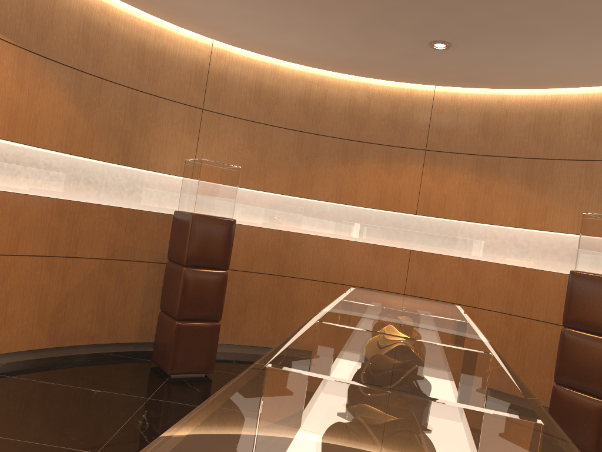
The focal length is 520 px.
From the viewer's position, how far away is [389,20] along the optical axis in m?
4.30

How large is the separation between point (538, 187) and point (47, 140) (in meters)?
4.76

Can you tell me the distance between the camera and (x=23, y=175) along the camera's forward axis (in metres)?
4.32

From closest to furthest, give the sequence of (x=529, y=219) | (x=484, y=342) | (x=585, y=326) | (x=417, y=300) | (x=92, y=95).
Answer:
1. (x=484, y=342)
2. (x=417, y=300)
3. (x=585, y=326)
4. (x=92, y=95)
5. (x=529, y=219)

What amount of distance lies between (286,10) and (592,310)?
3.54 metres

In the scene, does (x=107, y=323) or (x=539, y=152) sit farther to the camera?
(x=539, y=152)

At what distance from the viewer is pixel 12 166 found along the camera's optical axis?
422cm

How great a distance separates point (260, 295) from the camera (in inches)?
233

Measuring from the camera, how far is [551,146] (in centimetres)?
542

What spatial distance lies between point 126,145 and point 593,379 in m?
4.59

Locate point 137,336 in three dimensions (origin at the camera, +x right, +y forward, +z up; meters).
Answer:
(-1.67, 5.33, -1.13)

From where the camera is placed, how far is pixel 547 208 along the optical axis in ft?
17.7

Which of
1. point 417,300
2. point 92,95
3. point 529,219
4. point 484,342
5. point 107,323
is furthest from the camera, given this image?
point 529,219

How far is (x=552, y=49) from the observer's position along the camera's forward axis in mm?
4395

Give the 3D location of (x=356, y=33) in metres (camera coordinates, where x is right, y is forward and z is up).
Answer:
(0.50, 4.68, 1.73)

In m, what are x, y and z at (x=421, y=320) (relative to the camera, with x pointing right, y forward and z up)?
(0.48, 2.07, -0.37)

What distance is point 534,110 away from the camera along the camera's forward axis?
5.54 meters

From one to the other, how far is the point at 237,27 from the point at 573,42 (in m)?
2.94

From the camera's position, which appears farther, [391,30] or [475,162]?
[475,162]

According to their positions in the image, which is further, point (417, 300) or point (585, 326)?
point (585, 326)

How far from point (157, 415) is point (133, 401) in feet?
1.04

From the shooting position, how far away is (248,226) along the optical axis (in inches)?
230

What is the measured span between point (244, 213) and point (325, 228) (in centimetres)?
95
